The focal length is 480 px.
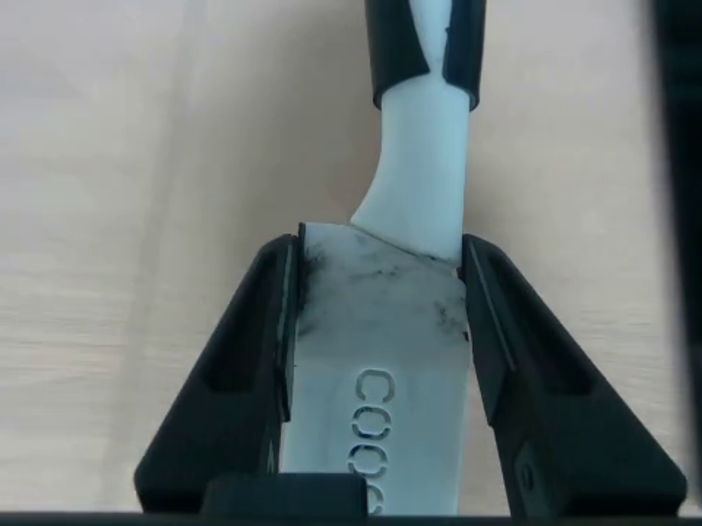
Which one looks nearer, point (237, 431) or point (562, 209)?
point (237, 431)

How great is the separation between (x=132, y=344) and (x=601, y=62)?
9.61 inches

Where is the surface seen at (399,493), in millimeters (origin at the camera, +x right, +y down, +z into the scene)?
(12, 58, 120)

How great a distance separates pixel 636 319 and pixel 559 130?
87 mm

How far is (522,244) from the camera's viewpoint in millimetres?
197

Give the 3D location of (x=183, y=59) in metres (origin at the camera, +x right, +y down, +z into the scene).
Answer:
(-0.085, -0.103, 0.239)

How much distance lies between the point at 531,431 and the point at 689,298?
0.483 ft

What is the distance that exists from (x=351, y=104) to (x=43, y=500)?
0.206m

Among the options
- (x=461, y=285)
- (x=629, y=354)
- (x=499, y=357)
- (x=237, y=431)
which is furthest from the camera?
(x=629, y=354)

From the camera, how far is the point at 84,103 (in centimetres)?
23.4

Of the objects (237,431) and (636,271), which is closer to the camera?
(237,431)

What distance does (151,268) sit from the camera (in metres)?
0.205

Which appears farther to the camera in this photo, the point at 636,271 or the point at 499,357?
the point at 636,271

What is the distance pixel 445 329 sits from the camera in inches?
4.97

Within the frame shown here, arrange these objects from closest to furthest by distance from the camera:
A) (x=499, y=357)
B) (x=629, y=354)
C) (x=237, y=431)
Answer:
1. (x=237, y=431)
2. (x=499, y=357)
3. (x=629, y=354)

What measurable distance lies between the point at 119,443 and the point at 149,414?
0.016m

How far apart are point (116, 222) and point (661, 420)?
235mm

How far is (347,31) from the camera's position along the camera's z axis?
9.32 inches

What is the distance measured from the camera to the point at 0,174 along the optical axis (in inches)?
8.82

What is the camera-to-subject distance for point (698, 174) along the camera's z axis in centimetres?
20.1

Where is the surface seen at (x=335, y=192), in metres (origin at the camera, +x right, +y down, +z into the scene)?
(-0.007, -0.031, 0.210)

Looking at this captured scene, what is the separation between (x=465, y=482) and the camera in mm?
169

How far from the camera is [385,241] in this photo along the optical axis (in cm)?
13.1
